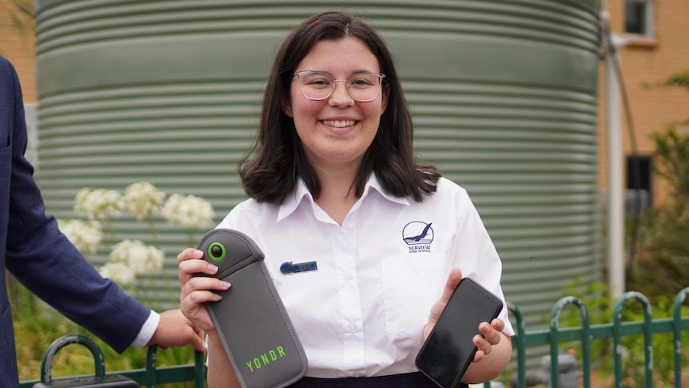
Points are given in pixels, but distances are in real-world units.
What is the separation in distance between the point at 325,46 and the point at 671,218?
26.6 ft

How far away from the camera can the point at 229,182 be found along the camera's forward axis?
19.5ft

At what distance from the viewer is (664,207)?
9.44m

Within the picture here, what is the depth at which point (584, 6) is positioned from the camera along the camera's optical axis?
695 cm

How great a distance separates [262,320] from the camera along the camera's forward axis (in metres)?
1.70

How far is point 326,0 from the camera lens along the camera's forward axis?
582 centimetres

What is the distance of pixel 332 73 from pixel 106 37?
484 cm

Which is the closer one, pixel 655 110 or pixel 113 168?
pixel 113 168

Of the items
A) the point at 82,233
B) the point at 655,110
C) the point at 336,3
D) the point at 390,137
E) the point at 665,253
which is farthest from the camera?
the point at 655,110

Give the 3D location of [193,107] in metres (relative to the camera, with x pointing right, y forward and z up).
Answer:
(-1.26, 5.95, 0.72)

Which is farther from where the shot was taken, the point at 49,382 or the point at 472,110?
the point at 472,110

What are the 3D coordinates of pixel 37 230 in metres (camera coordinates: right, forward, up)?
(-0.82, 1.91, -0.10)

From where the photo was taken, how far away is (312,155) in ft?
6.69

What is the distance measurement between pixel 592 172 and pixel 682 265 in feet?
5.83

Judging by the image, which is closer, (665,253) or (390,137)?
(390,137)

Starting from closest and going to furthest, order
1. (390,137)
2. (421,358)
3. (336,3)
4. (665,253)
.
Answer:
1. (421,358)
2. (390,137)
3. (336,3)
4. (665,253)

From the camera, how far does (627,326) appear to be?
3.21 metres

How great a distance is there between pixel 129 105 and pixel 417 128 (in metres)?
2.48

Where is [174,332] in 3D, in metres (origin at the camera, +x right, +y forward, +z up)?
(-0.50, 2.12, -0.41)

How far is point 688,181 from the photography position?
925 centimetres

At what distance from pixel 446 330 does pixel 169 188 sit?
183 inches

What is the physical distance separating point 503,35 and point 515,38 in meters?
0.14

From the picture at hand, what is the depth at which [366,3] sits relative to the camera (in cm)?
578
